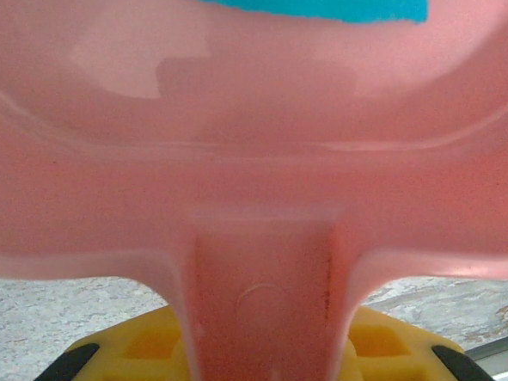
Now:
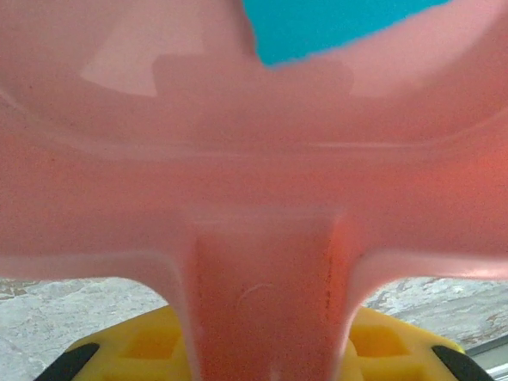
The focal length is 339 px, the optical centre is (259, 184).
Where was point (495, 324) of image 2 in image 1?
[505, 319]
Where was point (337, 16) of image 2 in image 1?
out of view
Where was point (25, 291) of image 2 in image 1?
out of view
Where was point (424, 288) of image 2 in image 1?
hidden
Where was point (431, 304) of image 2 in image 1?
[435, 288]
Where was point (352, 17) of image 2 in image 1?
out of view
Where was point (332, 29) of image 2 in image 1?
out of view
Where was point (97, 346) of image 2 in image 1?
on the gripper
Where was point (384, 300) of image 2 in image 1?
hidden
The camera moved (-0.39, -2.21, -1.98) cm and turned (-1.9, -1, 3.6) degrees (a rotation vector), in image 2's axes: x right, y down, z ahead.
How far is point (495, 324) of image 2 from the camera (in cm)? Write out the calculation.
In image 1: (505, 319)
Lens distortion: small
With the camera's turn undone = (505, 319) rotated by (1.9, 1, -3.6) degrees = (519, 292)
Disparity in y = 292 - 324 = -32 px
Pixels from centre = 292 - 184 = 108 px
Depth = (focal length * move down - pixels from centre * move ahead) / disparity = (339 * (-2.21) - 108 * (-1.98)) / (-32) = (-749.19 - (-213.84)) / (-32) = -535.35 / (-32) = 16.7 cm
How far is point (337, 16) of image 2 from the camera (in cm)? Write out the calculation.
In image 1: out of view, so can't triangulate
Depth: about 6.8 cm
